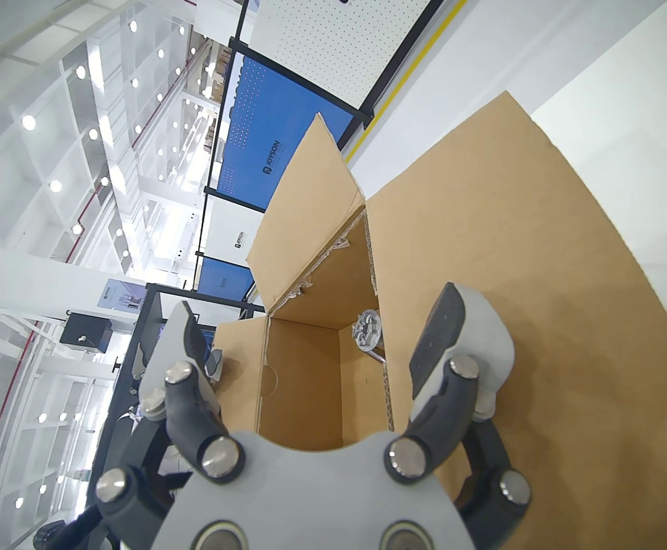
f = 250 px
Q1. Seen from the camera, which is farther off, the spot at pixel (588, 292) or the spot at pixel (338, 275)?
A1. the spot at pixel (338, 275)

Q2. Compare the depth of the spot at pixel (579, 397) and the spot at pixel (560, 165). Which is farther?
A2. the spot at pixel (560, 165)

Q3. Depth of the spot at pixel (386, 274) from the viewer? (Unit: centimeters)
A3. 17.9 cm

Q4. Please identify which of the spot at pixel (573, 119) and the spot at pixel (535, 388) is nearest the camera.
A4. the spot at pixel (535, 388)

